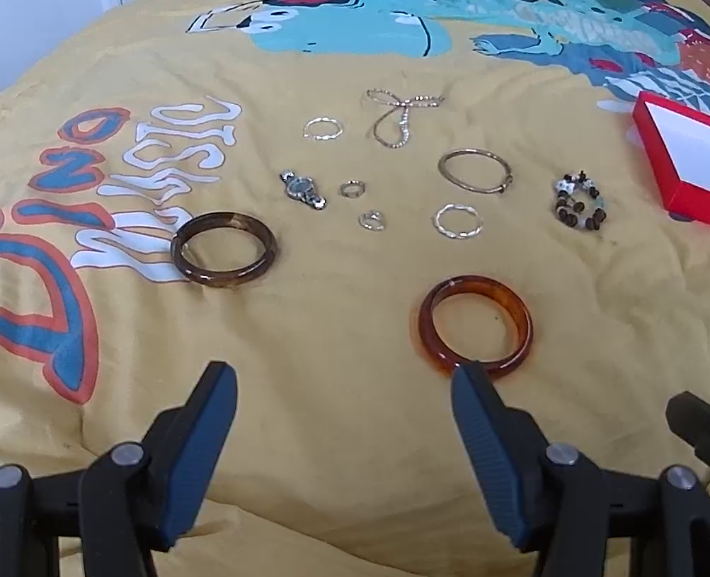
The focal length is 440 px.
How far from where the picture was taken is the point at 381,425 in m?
0.225

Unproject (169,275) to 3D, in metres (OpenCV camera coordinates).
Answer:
(-0.130, -0.007, 0.286)

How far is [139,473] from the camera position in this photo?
0.069 meters

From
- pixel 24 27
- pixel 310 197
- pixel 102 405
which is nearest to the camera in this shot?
pixel 102 405

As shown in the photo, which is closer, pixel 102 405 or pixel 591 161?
pixel 102 405

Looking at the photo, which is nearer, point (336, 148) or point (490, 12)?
point (336, 148)

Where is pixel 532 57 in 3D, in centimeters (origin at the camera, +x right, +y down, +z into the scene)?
(27.1, -34.1, 54.7)

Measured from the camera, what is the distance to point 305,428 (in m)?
0.222

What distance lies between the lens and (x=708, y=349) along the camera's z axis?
24.6 cm

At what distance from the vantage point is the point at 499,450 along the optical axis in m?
0.081

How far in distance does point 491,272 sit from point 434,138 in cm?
17.8

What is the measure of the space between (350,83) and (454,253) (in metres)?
0.288

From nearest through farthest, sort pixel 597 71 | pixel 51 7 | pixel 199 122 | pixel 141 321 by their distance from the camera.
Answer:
pixel 141 321
pixel 199 122
pixel 597 71
pixel 51 7

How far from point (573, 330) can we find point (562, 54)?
0.539m

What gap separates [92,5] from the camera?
1664 mm

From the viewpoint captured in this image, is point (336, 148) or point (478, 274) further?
point (336, 148)

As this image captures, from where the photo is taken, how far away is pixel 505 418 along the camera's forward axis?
0.089 m

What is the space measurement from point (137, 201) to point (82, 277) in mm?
87

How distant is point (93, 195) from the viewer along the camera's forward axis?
339mm

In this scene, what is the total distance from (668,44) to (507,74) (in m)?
0.553

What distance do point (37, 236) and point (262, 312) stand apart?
23.0 cm

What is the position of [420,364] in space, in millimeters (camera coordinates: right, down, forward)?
(38, 45, 250)

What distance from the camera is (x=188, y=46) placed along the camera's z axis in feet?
1.920
